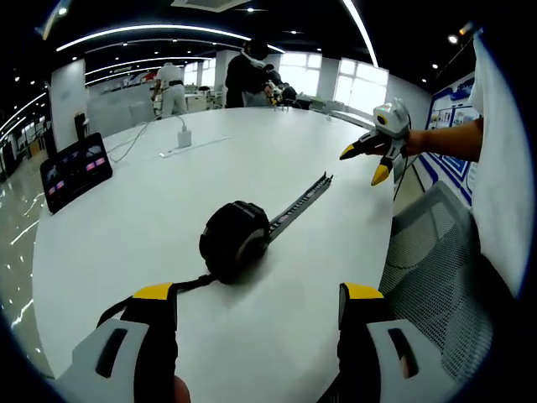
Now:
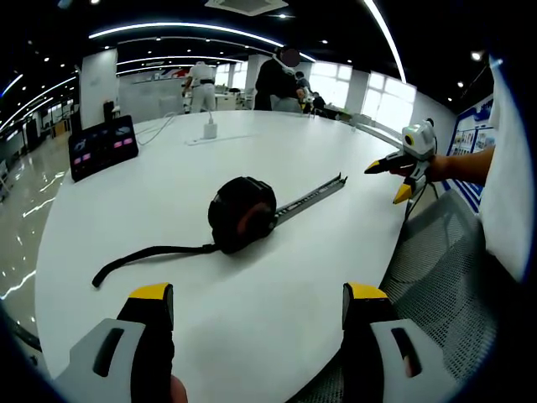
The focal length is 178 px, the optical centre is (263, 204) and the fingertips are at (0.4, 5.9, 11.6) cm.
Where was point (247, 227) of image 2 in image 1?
[244, 255]
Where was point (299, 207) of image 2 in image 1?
[290, 218]
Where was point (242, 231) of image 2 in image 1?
[239, 260]
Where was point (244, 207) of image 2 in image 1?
[239, 238]
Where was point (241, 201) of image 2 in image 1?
[234, 231]
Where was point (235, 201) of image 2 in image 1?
[228, 232]
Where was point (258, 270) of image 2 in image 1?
[258, 292]
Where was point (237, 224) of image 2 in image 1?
[234, 255]
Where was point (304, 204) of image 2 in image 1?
[294, 213]
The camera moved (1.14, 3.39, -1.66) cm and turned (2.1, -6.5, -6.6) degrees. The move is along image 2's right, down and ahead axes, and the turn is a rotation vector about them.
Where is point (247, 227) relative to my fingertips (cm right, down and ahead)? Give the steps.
Same point in image 1: (244, 255)
Lens distortion: small
Corrected for the turn = (244, 255) rotated by (-2.1, 6.5, 6.6) degrees = (258, 260)
Disparity in y = 260 − 227 = 33 px
Pixels from centre = 260 − 204 = 56 px
Depth = (focal length × move down − pixels from centre × move ahead) / disparity = (178 × 3.39 − 56 × (-1.66)) / 33 = (603.42 − (-92.96)) / 33 = 696.38 / 33 = 21.1 cm
Right of the camera = (x − centre x) × depth / focal length = (247 − 263) × 21.1 / 178 = -1.9 cm
Down from the camera = (y − centre y) × depth / focal length = (227 − 204) × 21.1 / 178 = 2.7 cm
Offset = (right, down, depth) − fingertips = (-1.9, 2.7, 21.1) − (0.4, 5.9, 11.6) = (-2.3, -3.2, 9.5) cm
If I closed now, would that point be between the fingertips? no
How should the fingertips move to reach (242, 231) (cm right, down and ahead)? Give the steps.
Same point in image 1: (239, 260)
Lens distortion: too large to triangulate
Depth ≈ 19.6 cm
Right of the camera = (x − centre x) × depth / focal length = (242 − 263) × 19.6 / 178 = -2.3 cm
Down from the camera = (y − centre y) × depth / focal length = (231 − 204) × 19.6 / 178 = 3.0 cm
Offset = (right, down, depth) − fingertips = (-2.3, 3.0, 19.6) − (0.4, 5.9, 11.6) = (-2.7, -2.9, 8.0) cm
If I closed now, would that point be between the fingertips? no
